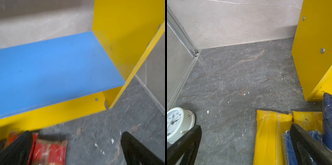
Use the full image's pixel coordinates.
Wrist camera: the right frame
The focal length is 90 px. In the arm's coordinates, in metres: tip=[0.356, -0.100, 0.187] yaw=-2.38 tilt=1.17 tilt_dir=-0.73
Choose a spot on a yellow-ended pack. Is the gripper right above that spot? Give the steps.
Yellow-ended pack: pixel (269, 128)
Spot straight below the gripper: (257, 147)
Error right in the image ≈ 0.033 m
Error up in the image ≈ 0.032 m
Image right, in the arm's axes = (cos(yaw), sin(yaw)) = (cos(-2.38), sin(-2.38)) = (-0.724, -0.690)
Image up, in the arm's axes = (-sin(yaw), cos(yaw)) = (0.690, -0.724)
Move = error right × image right + error up × image up = 0.033 × (-0.724, -0.690) + 0.032 × (0.690, -0.724) = (-0.002, -0.046) m
New position = tip + move = (0.356, -0.100) + (-0.002, -0.046) = (0.354, -0.146) m
Distance to move = √((-0.002)² + (-0.046)²) = 0.046 m
Lined up (within 0.02 m)? 0.046 ≥ 0.02, so no
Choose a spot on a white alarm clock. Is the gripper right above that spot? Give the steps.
White alarm clock: pixel (171, 124)
Spot straight below the gripper: (257, 147)
Error right in the image ≈ -0.234 m
Error up in the image ≈ 0.055 m
Image right, in the arm's axes = (cos(yaw), sin(yaw)) = (cos(-2.38), sin(-2.38)) = (-0.724, -0.690)
Image up, in the arm's axes = (-sin(yaw), cos(yaw)) = (0.690, -0.724)
Move = error right × image right + error up × image up = -0.234 × (-0.724, -0.690) + 0.055 × (0.690, -0.724) = (0.207, 0.122) m
New position = tip + move = (0.356, -0.100) + (0.207, 0.122) = (0.563, 0.022) m
Distance to move = √(0.207² + 0.122²) = 0.240 m
Lined up (within 0.02 m)? 0.240 ≥ 0.02, so no
